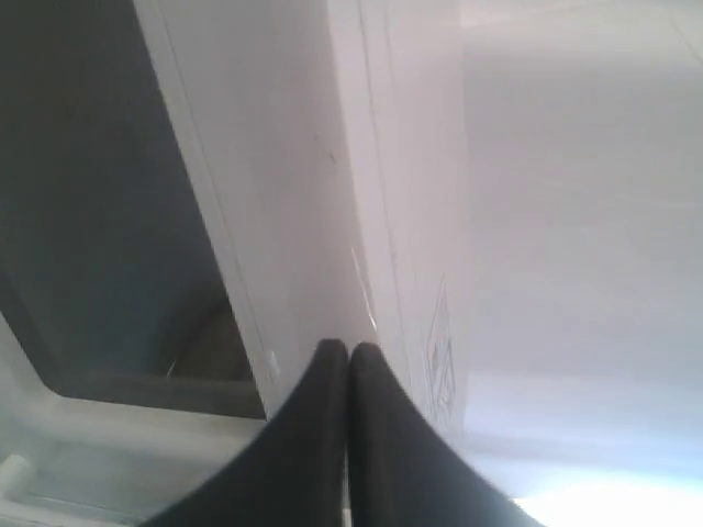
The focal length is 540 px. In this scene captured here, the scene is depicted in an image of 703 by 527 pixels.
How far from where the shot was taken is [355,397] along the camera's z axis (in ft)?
0.317

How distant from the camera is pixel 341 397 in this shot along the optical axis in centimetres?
9.4

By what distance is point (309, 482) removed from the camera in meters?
0.068

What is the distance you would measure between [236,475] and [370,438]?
2.1 cm

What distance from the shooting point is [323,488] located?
67 mm

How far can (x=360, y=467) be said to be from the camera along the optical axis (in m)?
0.081

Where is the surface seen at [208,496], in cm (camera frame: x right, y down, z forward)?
(-1.7, 3.0, 6.4)

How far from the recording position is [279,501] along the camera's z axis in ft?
0.206

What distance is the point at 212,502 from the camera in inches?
2.45

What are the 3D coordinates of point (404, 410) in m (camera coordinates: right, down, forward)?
(0.009, 0.028, 0.089)

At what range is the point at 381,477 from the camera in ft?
0.229

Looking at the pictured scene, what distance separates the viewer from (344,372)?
101mm

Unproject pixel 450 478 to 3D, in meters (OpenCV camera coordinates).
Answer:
(0.013, 0.031, 0.070)
